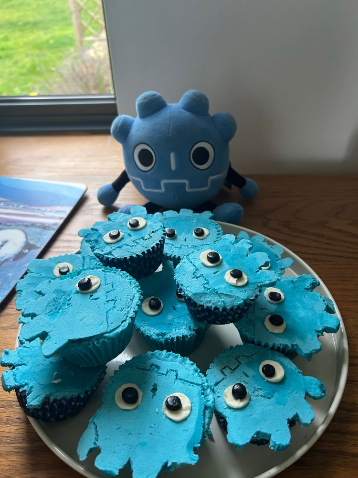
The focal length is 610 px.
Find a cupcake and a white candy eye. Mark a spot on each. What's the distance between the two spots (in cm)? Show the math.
Cupcake: at (84, 315), depth ≈ 44.1 cm
White candy eye: at (177, 407), depth ≈ 41.2 cm
Offset across the image ≈ 8.8 cm
Depth offset = 44.1 - 41.2 = 2.9 cm
Distance = √(offset across the image² + depth offset²) = √(8.8² + 2.9²) = 9.3 cm
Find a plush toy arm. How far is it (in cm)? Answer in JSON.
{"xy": [112, 190], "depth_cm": 63.8}
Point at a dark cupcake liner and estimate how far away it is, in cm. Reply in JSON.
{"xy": [57, 404], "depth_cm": 43.3}
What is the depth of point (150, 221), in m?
0.53
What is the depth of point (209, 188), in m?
0.58
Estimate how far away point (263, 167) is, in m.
0.69
